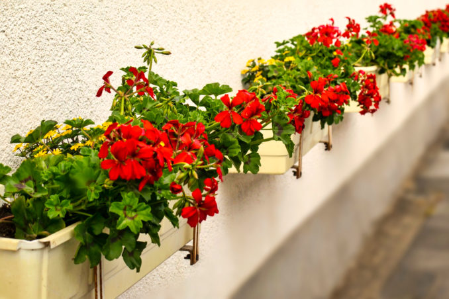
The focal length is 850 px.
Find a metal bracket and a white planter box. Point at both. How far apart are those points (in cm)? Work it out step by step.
Metal bracket: at (300, 159), depth ≈ 245.9 cm
White planter box: at (279, 152), depth ≈ 232.2 cm
Difference across the image ≈ 7.1 cm
Depth difference = 245.9 - 232.2 = 13.7 cm
Distance = sqrt(difference across the image^2 + depth difference^2) = sqrt(7.1^2 + 13.7^2) = 15.4 cm
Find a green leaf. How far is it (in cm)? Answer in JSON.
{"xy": [131, 212], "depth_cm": 137.8}
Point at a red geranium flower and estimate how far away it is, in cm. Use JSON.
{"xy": [199, 209], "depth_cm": 148.0}
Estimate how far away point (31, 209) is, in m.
1.42
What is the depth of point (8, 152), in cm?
178.4
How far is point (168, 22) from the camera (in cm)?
242.9
